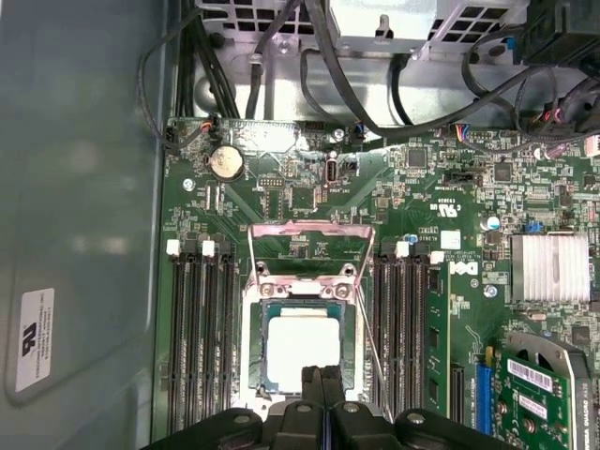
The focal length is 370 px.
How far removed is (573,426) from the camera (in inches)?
6.56

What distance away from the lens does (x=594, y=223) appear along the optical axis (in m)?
0.247

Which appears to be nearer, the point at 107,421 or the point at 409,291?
the point at 107,421

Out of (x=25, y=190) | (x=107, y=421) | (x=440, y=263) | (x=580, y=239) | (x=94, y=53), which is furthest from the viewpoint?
(x=580, y=239)

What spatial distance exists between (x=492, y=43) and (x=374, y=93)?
0.089 metres

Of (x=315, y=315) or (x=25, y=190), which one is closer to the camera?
(x=25, y=190)

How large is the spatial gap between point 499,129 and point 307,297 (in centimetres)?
18.0

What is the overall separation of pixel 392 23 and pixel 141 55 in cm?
13.2

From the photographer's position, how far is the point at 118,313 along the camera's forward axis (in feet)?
0.596

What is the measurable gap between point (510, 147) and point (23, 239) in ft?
0.887

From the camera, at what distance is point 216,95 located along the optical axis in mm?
250

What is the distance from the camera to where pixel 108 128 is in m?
0.166

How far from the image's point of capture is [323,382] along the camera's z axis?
0.443ft

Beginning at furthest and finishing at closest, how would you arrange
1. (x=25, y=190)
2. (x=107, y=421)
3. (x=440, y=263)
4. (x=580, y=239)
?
1. (x=580, y=239)
2. (x=440, y=263)
3. (x=107, y=421)
4. (x=25, y=190)

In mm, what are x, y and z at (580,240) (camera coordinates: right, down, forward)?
(182, 7, 238)

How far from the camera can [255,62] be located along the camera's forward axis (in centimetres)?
25.5

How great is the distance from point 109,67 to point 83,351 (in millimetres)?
122

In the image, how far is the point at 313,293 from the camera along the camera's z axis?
0.230 metres

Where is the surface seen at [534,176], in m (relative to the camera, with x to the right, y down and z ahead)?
(0.159, -0.036, 0.247)

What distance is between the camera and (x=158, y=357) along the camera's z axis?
0.227 metres

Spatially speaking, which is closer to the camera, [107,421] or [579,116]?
[107,421]

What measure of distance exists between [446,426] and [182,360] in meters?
0.173

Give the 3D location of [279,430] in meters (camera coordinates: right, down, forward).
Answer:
(-0.005, 0.053, 0.098)
